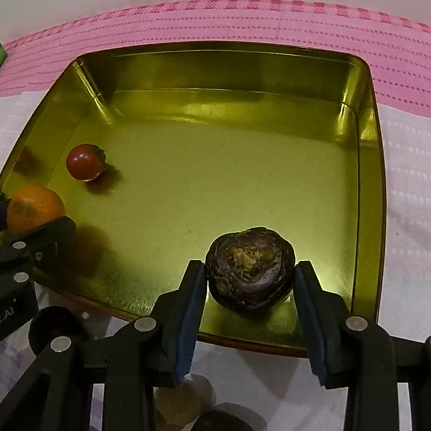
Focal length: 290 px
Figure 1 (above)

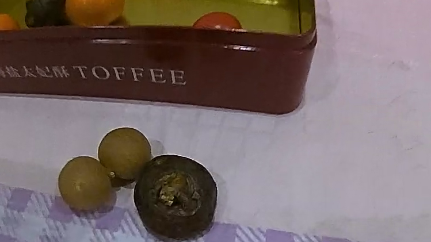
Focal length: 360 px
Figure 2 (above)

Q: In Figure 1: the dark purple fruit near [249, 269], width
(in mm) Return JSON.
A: {"estimate_mm": 35}
